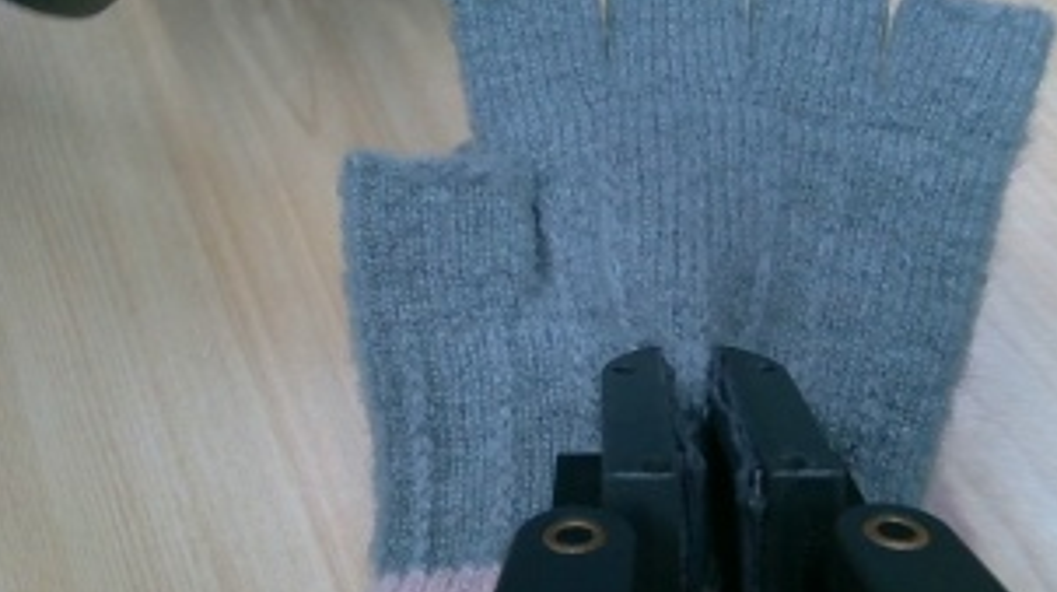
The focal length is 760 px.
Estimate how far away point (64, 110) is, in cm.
23.3
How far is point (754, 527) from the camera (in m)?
0.075
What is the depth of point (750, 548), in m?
0.076
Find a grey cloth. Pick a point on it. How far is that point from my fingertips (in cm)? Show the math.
Where the fingertips would meet: pixel (681, 401), depth: about 11.2 cm
Grey cloth: pixel (722, 183), depth: about 11.5 cm
Ahead = object depth - fingertip depth = 11.5 - 11.2 = 0.3 cm
Right of the fingertips: about 0.6 cm
Down from the fingertips: about -3.3 cm
Distance = sqrt(ahead^2 + right^2 + down^2) = sqrt(0.3^2 + 0.6^2 + (-3.3)^2) = 3.4 cm
